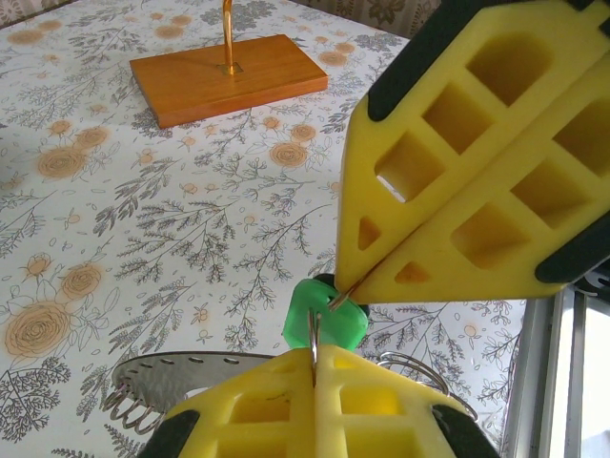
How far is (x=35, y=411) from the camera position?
0.224 metres

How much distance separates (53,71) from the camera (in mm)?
446

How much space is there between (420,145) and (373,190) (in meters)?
0.012

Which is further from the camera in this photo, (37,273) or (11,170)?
(11,170)

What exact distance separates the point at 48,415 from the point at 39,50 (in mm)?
461

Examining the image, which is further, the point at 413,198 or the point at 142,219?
the point at 142,219

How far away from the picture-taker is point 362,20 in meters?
0.649

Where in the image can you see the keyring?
(315, 333)

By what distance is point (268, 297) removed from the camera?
0.286m

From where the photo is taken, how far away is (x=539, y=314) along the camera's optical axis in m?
0.300

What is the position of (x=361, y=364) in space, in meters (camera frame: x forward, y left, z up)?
(0.080, -0.012, -0.029)

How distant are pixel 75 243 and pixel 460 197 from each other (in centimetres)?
31.9

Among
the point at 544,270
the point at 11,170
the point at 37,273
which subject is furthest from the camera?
the point at 11,170

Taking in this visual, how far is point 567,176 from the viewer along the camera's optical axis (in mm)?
62

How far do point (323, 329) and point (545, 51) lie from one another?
7.2cm

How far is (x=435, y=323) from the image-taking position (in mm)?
284

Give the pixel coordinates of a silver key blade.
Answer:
(181,377)

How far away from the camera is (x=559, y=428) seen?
0.809ft

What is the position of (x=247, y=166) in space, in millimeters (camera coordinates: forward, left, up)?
(373, 61, 63)
